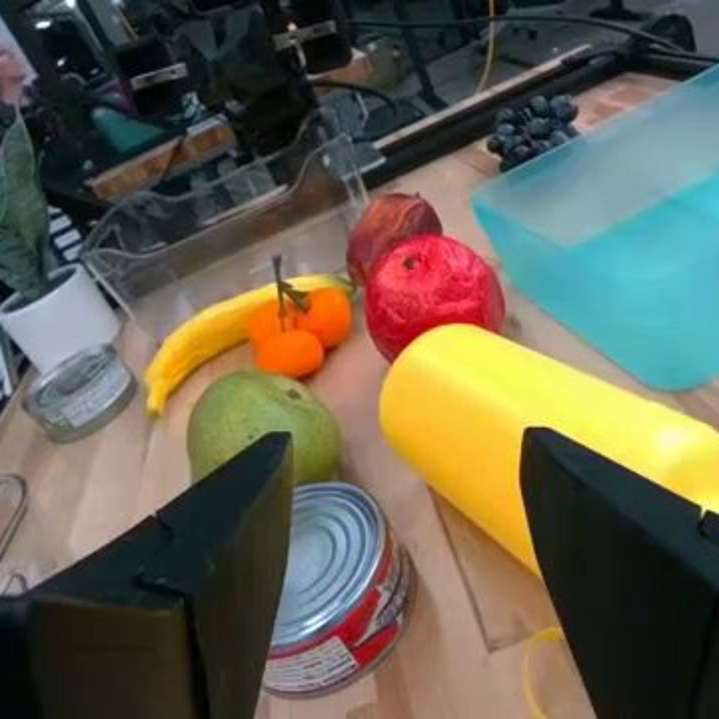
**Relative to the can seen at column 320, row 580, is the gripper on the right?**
Yes.

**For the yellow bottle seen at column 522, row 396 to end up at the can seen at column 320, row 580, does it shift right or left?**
Left.

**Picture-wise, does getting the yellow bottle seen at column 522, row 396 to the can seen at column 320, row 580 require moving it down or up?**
Down.

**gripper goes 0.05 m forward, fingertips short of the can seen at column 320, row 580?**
Yes.

